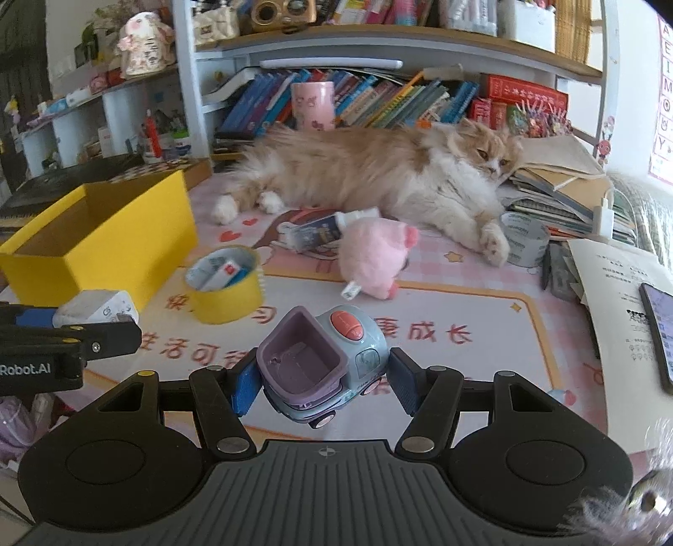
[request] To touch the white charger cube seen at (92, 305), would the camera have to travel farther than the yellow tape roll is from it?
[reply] no
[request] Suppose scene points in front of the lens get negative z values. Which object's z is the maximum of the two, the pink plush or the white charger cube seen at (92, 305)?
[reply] the white charger cube
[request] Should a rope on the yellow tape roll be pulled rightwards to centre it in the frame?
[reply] yes
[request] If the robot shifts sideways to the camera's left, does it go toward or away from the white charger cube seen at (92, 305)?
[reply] toward
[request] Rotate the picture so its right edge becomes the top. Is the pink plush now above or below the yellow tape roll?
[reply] above
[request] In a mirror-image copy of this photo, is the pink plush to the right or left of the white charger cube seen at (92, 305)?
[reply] left
